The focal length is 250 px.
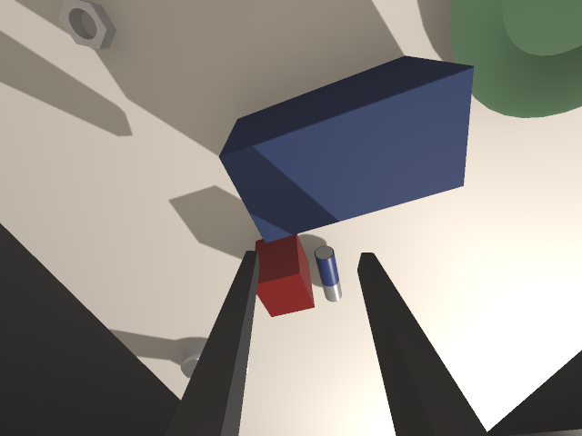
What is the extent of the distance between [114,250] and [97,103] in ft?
0.434

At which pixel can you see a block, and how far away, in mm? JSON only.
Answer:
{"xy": [353, 146], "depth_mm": 114}

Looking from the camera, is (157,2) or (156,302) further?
(156,302)

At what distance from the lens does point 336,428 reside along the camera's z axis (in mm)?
575

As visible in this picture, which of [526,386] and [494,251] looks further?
[526,386]

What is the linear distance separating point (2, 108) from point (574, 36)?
1.144 ft

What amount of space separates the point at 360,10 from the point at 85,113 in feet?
0.589

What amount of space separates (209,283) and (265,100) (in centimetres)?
19.1

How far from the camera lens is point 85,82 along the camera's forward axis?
0.497 ft

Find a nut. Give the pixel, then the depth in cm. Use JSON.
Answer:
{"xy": [77, 28], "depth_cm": 13.2}

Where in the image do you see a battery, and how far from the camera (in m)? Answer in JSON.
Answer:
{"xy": [328, 272], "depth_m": 0.235}

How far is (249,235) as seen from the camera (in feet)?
0.747

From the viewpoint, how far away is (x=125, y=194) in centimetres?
19.8

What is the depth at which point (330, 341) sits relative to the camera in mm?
344

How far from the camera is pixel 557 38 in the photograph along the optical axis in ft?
0.477

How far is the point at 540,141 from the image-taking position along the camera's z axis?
0.186 metres

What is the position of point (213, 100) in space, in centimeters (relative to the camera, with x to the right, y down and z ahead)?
(-5.0, -7.6, 16.0)

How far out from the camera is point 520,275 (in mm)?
278

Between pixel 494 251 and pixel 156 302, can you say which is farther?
pixel 156 302

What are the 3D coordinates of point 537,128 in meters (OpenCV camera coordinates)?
(0.178, -0.065, 0.180)
